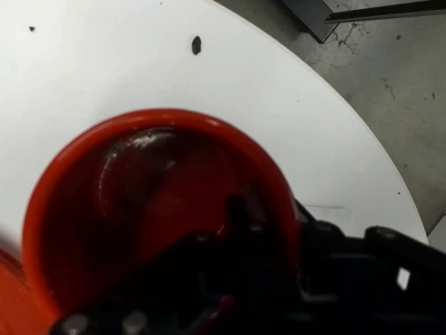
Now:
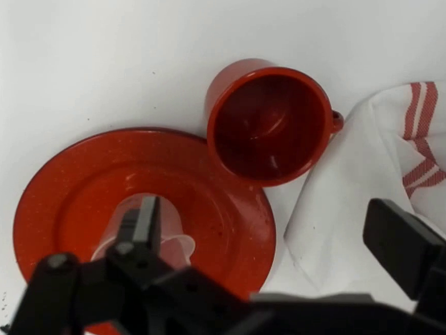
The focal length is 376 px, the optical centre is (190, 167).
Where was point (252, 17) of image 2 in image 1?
[64, 83]
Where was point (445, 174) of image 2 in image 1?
hidden
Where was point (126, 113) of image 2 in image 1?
out of view
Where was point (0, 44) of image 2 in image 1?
out of view
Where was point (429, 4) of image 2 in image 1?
[278, 116]
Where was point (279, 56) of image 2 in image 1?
hidden
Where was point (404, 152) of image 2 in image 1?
hidden
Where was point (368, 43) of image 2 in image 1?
hidden
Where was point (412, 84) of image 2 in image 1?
hidden
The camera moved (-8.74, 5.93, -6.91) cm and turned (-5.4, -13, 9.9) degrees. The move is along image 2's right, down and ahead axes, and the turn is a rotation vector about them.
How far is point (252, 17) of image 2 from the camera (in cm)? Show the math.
Same point in image 1: (64, 83)
Lens distortion: small
With the camera's turn undone = (64, 83) rotated by (5.4, 13, -9.9) degrees = (137, 66)
Parallax in x = 137 − 252 = -115 px
Pixels from centre = 137 − 190 = -53 px
Depth = (focal length × move right − pixels from centre × move ahead) / parallax = (376 × (-8.74) − (-53) × (-6.91)) / (-115) = (-3286.24 − 366.23) / (-115) = -3652.47 / (-115) = 31.8 cm
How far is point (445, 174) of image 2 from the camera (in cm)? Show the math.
Same point in image 1: hidden, so can't triangulate
Estimated depth ≈ 34.2 cm
